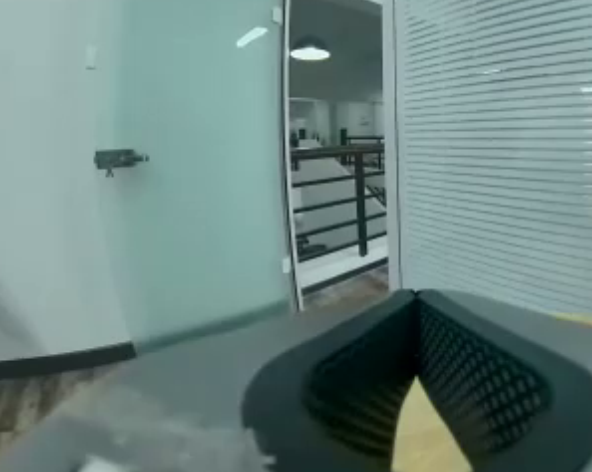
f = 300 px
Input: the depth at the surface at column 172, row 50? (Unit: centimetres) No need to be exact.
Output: Close to 127 cm.
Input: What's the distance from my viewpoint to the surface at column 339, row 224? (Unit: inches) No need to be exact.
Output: Maybe 89 in.
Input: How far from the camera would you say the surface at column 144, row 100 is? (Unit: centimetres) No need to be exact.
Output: Estimated at 130 cm.
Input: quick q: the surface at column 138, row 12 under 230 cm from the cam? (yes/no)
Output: yes
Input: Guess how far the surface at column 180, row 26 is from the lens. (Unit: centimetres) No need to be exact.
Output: Roughly 124 cm.
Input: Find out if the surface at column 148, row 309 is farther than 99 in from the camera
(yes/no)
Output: no
